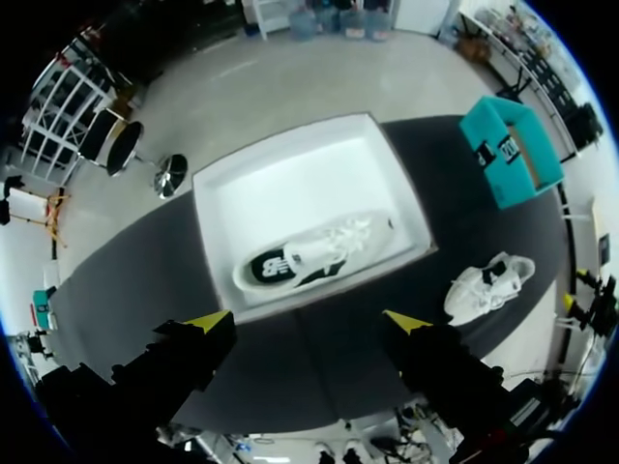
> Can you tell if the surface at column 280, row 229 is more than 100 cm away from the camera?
No.
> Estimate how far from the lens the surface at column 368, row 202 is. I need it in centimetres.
41.3 cm.
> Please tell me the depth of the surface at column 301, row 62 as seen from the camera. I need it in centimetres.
138.7 cm.
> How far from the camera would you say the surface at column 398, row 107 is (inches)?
47.3 in.
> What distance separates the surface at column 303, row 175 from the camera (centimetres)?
42.7 cm.
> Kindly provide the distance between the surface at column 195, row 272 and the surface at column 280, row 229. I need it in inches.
8.9 in.
